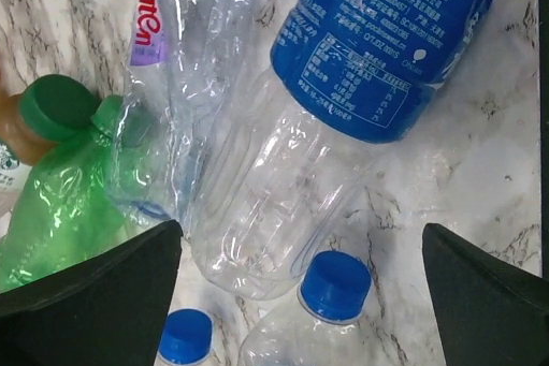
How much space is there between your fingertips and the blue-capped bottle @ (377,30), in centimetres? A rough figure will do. 7 centimetres
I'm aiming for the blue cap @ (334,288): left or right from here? Right
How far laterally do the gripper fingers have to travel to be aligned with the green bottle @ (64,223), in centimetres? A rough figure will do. 15 centimetres left
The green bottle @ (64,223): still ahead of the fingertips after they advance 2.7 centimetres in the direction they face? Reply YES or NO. YES
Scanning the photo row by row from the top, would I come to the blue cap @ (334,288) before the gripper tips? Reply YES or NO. NO
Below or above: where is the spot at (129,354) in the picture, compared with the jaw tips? Below
